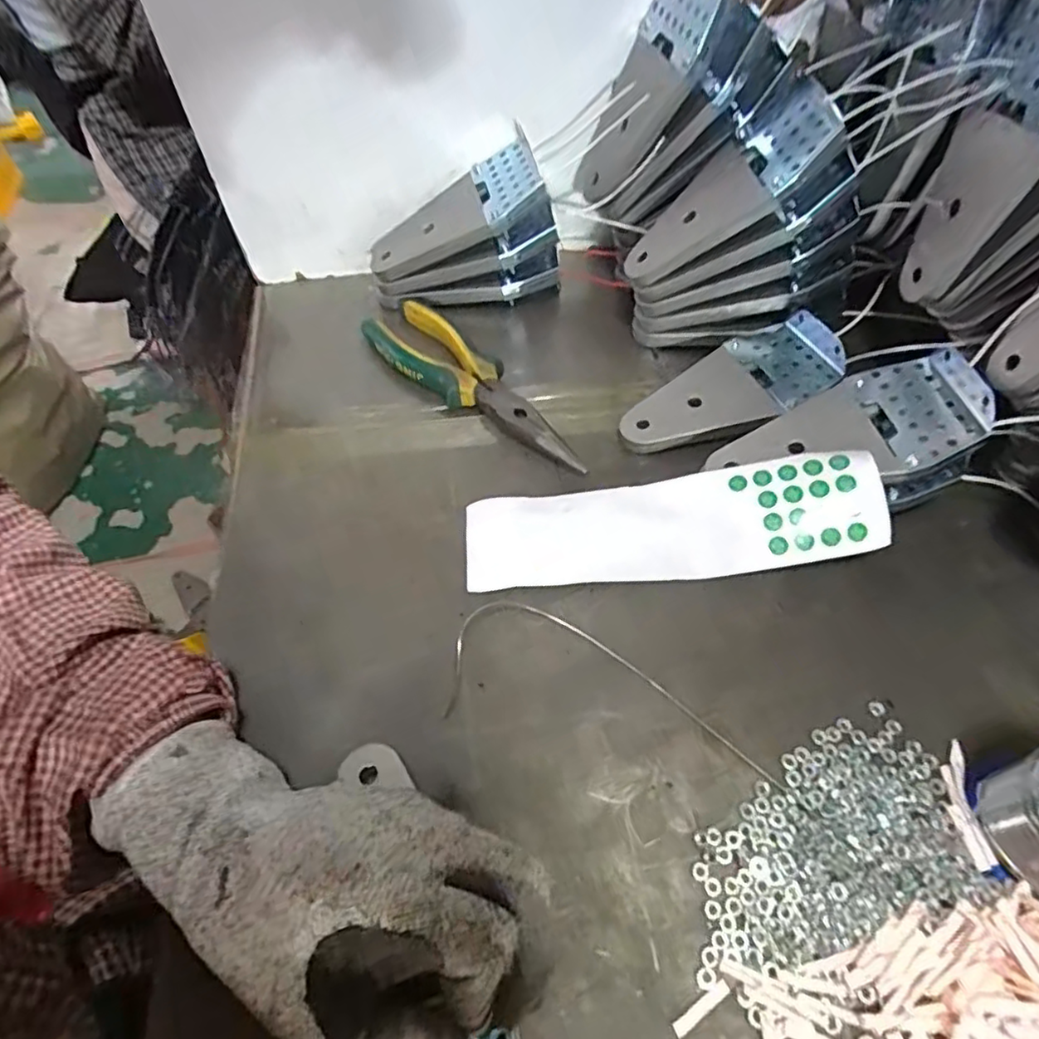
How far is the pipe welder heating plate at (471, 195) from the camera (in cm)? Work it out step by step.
Opposite edges: (378, 281), (532, 153)
Physical size parallel to the image plane ≈ 14.2 cm
Apparent size = √((532 − 378)² + (281 − 153)²) = 200 px
Focal length ≈ 630 px
Depth = focal length × physical size ÷ apparent size = 630 × 14.2 ÷ 200 = 44.7 cm
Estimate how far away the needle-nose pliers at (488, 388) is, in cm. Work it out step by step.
Opposite edges: (380, 321), (564, 467)
Physical size parallel to the image plane ≈ 15.7 cm
Apparent size = √((564 − 380)² + (467 − 321)²) = 235 px
Depth = focal length × physical size ÷ apparent size = 630 × 15.7 ÷ 235 = 42.1 cm
